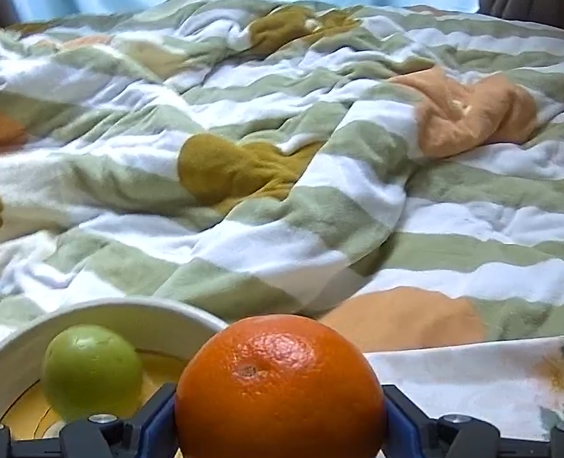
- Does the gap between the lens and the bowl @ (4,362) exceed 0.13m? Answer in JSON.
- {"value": true}
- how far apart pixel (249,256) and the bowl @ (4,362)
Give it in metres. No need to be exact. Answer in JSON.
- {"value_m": 0.27}
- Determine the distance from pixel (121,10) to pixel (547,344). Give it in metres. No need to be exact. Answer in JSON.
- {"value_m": 1.42}
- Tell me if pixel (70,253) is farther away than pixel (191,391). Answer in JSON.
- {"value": true}
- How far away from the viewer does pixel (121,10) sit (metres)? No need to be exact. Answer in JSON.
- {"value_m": 1.34}
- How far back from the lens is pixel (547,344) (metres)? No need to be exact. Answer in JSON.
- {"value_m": 0.26}
